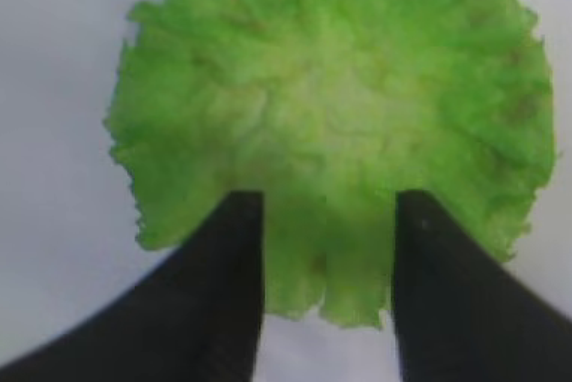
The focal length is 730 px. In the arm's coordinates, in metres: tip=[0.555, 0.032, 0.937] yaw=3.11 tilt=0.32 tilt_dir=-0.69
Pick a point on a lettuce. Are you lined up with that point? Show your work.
Lettuce: pixel (328, 69)
Going straight down, the gripper lands at: (399, 140)
Offset right in the picture ≈ -0.020 m
Offset up in the picture ≈ 0.018 m
Picture right, in the arm's axes = (cos(yaw), sin(yaw)) = (cos(3.11), sin(3.11)) = (-1.000, 0.032)
Picture up, in the arm's axes = (-sin(yaw), cos(yaw)) = (-0.032, -1.000)
Move = offset right * picture right + offset up * picture up = -0.020 * (-1.000, 0.032) + 0.018 * (-0.032, -1.000) = (0.019, -0.019) m
Goal = tip + move = (0.555, 0.032) + (0.019, -0.019) = (0.574, 0.013) m
Distance to move = sqrt(0.019^2 + (-0.019)^2) = 0.027 m
Lined up (within 0.02 m)? 0.027 >= 0.02, so no
